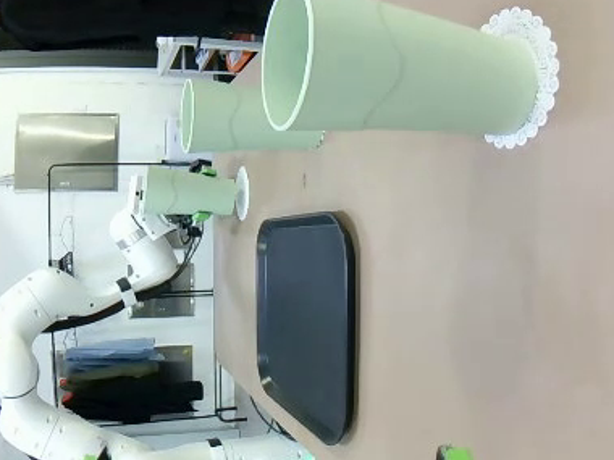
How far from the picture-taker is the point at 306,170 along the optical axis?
741 millimetres

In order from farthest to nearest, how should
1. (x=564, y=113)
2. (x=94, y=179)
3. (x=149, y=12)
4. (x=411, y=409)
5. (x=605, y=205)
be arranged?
(x=94, y=179), (x=149, y=12), (x=411, y=409), (x=564, y=113), (x=605, y=205)

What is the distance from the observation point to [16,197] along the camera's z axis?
4084 mm

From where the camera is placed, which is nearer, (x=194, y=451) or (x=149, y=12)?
(x=194, y=451)

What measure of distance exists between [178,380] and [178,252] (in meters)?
3.340

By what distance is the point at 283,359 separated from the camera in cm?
82.0

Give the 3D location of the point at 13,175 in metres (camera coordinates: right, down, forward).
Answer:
(-2.213, -0.466, 4.080)

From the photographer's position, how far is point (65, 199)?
420.7 centimetres

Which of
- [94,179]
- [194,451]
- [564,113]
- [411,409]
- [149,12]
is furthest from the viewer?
[94,179]

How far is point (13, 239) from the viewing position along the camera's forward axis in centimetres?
405.7

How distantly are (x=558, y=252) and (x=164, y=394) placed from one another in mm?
4287

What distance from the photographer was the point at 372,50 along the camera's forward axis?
0.297 m

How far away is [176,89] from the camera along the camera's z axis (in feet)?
14.978

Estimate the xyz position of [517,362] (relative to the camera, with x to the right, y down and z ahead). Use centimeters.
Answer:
(14.1, 8.4, 36.5)

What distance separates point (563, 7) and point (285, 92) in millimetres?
182

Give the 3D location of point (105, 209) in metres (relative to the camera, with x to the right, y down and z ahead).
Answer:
(-1.528, -0.182, 4.307)

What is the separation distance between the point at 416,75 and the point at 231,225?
0.834m

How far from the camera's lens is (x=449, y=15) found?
1.436ft

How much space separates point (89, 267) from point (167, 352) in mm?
891

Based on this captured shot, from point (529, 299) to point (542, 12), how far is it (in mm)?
185

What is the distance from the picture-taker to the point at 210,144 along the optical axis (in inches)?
25.61

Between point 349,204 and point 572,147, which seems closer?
point 572,147

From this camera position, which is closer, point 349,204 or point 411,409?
point 411,409
